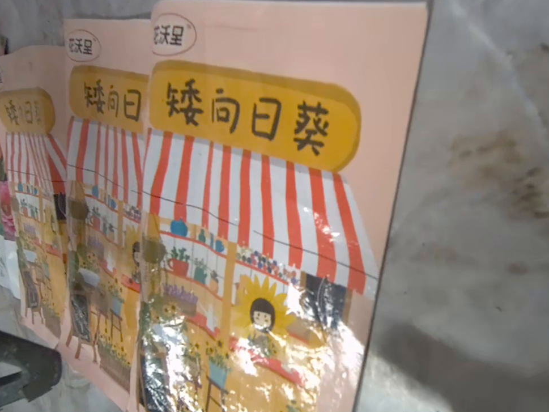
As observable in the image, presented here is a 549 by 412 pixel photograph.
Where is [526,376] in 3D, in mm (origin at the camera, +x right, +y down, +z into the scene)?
(57, 36, 75)

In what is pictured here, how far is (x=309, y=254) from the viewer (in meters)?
0.117

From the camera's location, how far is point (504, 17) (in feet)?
0.245

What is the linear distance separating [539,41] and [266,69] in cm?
7.6

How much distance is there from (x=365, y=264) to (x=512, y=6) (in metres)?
0.066

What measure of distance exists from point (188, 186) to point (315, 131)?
0.063 m

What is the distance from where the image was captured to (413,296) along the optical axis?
0.309ft

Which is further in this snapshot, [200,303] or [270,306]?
[200,303]

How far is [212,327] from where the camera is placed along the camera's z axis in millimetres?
151

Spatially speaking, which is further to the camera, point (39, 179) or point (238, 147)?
point (39, 179)

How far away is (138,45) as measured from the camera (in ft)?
0.563

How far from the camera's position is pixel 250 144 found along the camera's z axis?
129 millimetres

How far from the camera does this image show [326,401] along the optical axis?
117 millimetres

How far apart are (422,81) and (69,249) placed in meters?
0.213

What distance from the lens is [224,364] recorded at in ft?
0.486

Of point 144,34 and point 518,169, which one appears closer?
point 518,169

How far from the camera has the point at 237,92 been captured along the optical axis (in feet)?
0.429

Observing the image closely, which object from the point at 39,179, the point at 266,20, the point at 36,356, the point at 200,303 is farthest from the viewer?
the point at 39,179

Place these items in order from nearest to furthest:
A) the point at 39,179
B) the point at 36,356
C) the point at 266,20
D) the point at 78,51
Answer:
the point at 266,20 → the point at 36,356 → the point at 78,51 → the point at 39,179

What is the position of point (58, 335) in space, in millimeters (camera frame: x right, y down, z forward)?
(-136, 79, 272)

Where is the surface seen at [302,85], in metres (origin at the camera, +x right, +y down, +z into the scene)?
(0.009, -0.033, 0.114)

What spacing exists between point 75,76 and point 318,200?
0.512ft

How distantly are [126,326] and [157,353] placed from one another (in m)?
0.027
